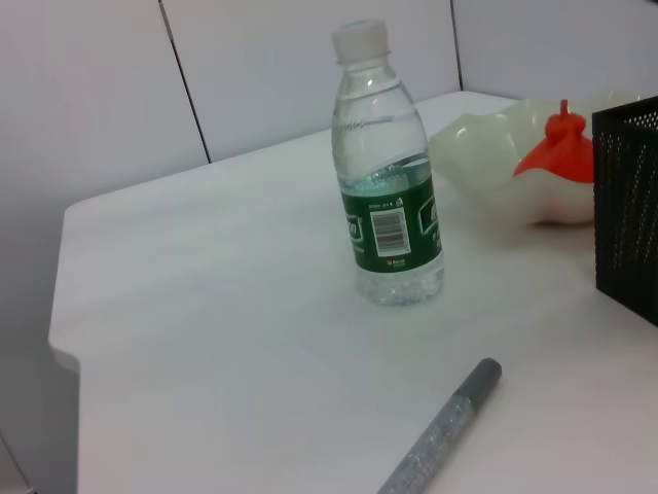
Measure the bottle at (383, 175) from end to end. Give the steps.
Real size ~ 17.5 cm
Endpoints: (362, 20), (401, 304)
Apparent size = sqrt((401 - 362)**2 + (304 - 20)**2) = 287 px
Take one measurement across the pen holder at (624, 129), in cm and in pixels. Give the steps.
Real size ~ 11.2 cm
Endpoints: (625, 105), (625, 305)
Apparent size = 305 - 105 = 200 px
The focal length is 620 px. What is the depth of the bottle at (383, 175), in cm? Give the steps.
Depth = focal length * real size / apparent size = 620 * 17.5 / 287 = 37.8 cm
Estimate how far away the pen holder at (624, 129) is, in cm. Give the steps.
Depth = focal length * real size / apparent size = 620 * 11.2 / 200 = 34.7 cm
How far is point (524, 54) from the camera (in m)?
0.796
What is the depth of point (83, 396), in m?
0.391
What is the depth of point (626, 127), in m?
0.316
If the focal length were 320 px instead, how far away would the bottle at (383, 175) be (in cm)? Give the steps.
Depth = focal length * real size / apparent size = 320 * 17.5 / 287 = 19.5 cm
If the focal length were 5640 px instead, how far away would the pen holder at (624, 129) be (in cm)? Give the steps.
Depth = focal length * real size / apparent size = 5640 * 11.2 / 200 = 315.8 cm
